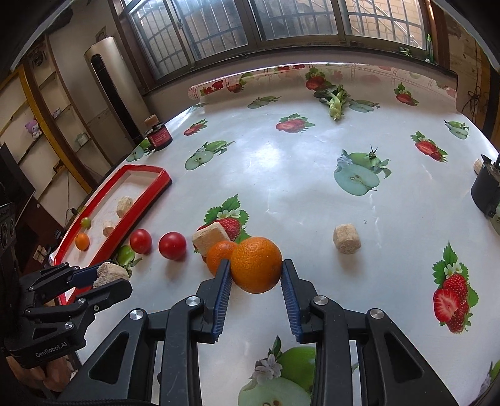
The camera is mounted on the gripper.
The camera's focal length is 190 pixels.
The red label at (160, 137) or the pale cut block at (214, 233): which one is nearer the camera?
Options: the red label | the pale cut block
the pale cut block
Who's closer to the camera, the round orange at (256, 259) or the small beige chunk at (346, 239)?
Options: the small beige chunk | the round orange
the round orange
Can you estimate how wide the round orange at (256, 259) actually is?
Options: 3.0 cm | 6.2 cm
3.0 cm
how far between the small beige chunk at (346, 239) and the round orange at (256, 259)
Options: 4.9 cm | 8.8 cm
8.8 cm
